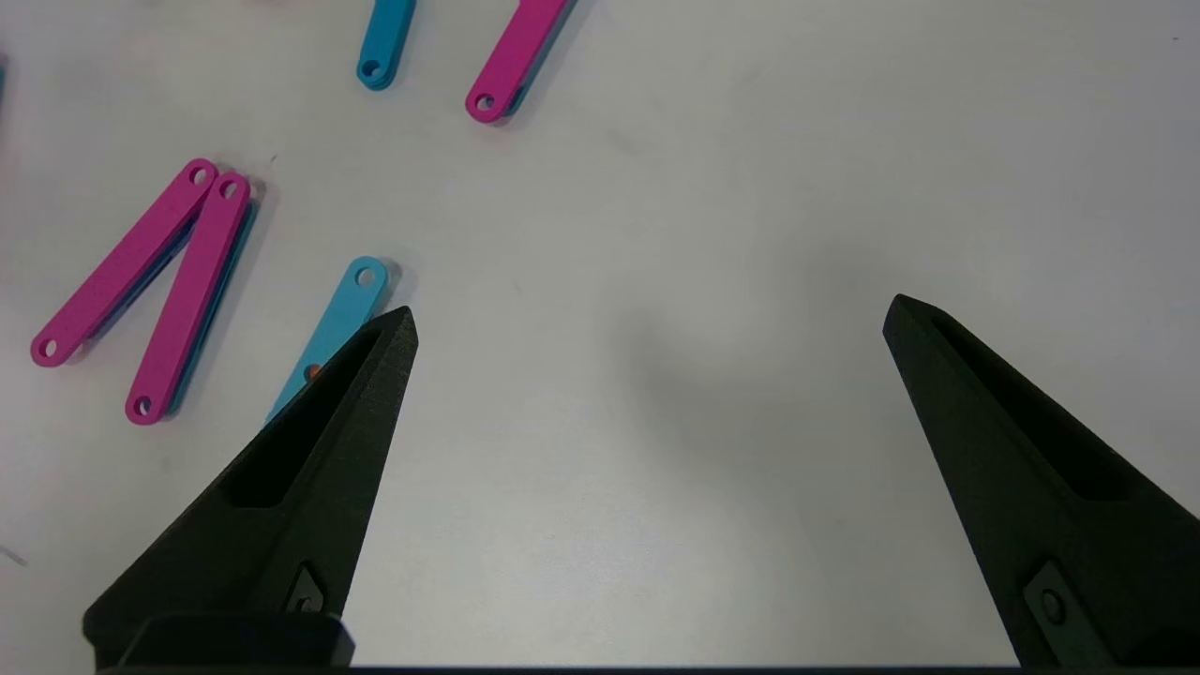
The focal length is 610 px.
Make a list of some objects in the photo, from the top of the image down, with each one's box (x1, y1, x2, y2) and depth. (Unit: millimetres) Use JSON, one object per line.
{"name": "magenta plastic strip", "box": [466, 0, 571, 124], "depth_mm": 289}
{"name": "magenta plastic strip", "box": [31, 158, 218, 367], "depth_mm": 300}
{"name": "magenta plastic strip", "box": [126, 172, 250, 425], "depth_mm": 296}
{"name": "blue plastic strip", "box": [267, 257, 388, 423], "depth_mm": 280}

